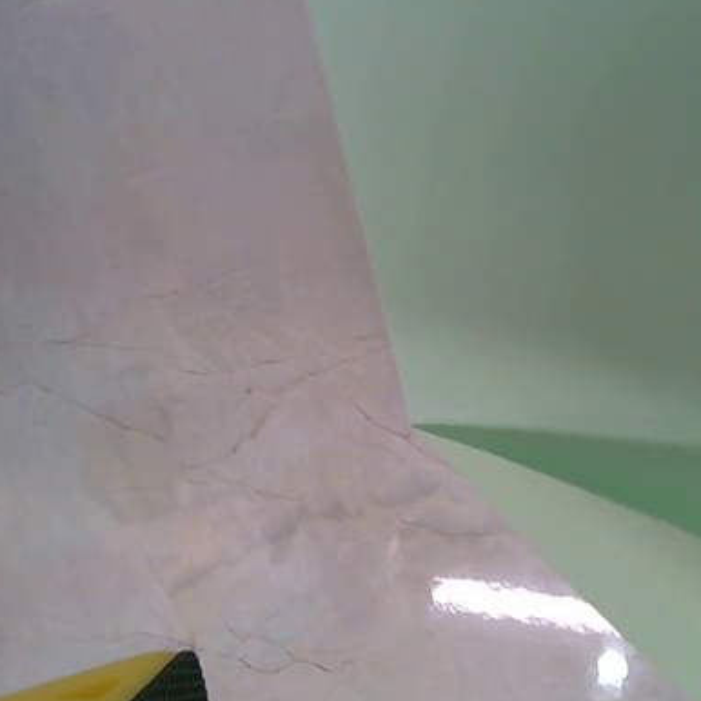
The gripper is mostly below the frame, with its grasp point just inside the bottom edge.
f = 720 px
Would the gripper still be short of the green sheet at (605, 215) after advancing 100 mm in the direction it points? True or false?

false

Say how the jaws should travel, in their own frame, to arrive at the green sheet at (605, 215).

2.7 cm right, then 4.8 cm up, then 6.3 cm forward

